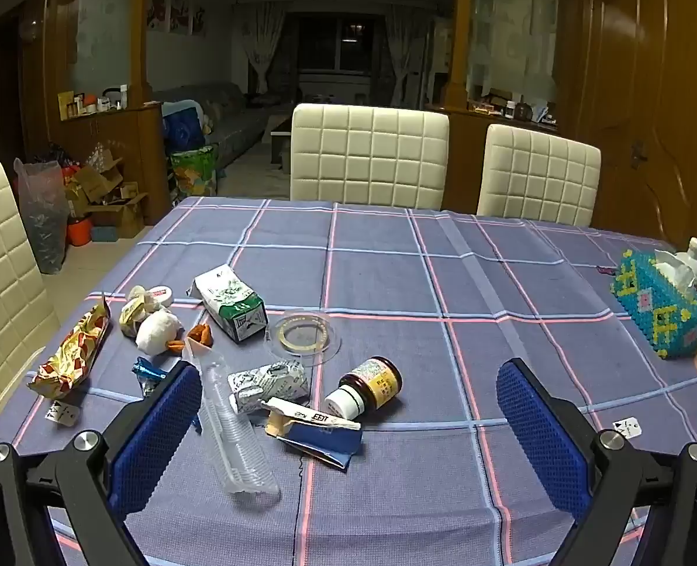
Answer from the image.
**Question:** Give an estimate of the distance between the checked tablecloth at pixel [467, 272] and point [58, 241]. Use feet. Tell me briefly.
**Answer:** That's roughly 8.0 ft.

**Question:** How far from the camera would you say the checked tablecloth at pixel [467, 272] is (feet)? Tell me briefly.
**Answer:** I'd say 1.8 ft.

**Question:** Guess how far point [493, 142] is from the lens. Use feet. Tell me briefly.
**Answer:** I'd say 2.6 ft.

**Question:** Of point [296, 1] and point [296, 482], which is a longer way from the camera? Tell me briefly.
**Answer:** Point [296, 1] is further away.

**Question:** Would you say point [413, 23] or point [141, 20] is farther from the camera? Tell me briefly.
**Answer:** Point [413, 23] lies farther out.

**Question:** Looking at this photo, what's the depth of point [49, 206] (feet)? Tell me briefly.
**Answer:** About 5.5 ft.

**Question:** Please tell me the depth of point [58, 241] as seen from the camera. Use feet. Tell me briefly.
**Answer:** 5.8 ft or so.

